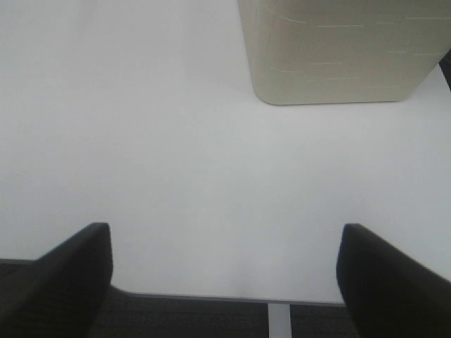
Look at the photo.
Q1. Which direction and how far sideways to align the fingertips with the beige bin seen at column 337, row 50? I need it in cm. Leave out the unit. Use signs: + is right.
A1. 12.1

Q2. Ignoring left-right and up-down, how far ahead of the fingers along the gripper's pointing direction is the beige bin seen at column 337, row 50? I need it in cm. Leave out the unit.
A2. 27.7

